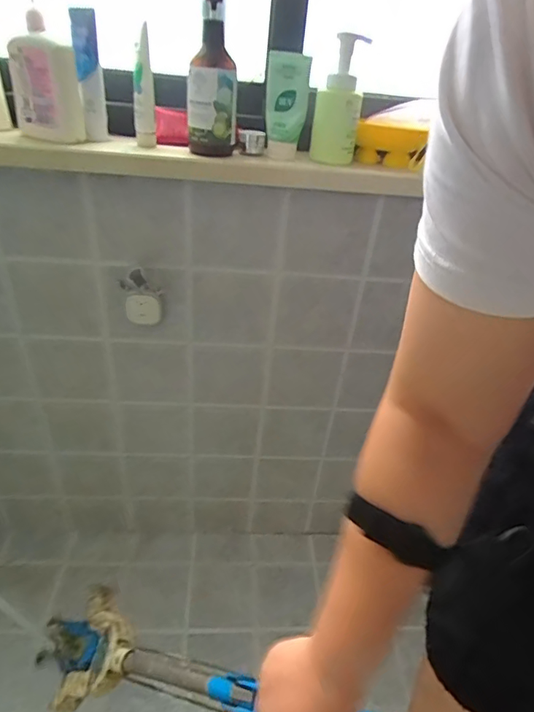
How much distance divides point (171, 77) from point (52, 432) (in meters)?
0.695

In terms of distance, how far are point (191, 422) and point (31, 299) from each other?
0.371 meters

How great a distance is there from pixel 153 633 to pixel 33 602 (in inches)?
10.20

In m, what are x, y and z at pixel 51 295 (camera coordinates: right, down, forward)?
(-0.356, -0.101, 0.758)

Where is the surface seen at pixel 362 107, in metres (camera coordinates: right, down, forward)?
(0.137, -0.358, 0.662)

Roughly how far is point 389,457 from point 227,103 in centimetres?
52.0

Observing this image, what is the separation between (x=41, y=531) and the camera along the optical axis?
1091 mm

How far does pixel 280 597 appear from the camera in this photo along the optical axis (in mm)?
1037

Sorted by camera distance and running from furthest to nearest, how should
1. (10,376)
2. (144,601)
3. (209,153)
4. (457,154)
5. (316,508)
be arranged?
(316,508)
(144,601)
(10,376)
(209,153)
(457,154)

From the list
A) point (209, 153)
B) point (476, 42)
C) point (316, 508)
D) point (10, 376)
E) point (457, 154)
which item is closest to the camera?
point (476, 42)

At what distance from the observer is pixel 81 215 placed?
0.673m

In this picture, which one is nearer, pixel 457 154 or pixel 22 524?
pixel 457 154

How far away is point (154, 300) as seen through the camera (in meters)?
0.760

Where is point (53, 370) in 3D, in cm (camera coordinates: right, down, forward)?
(-39.4, 2.6, 84.7)

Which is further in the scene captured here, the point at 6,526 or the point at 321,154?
the point at 6,526

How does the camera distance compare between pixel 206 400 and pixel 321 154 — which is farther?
pixel 206 400

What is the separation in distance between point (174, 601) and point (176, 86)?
3.296 ft

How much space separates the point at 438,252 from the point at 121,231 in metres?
0.565

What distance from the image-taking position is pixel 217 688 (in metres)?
0.498

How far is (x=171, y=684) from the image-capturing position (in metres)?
0.543

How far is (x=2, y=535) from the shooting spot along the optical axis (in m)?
1.104

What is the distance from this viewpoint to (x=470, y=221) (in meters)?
0.221

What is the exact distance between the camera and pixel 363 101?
0.665 metres
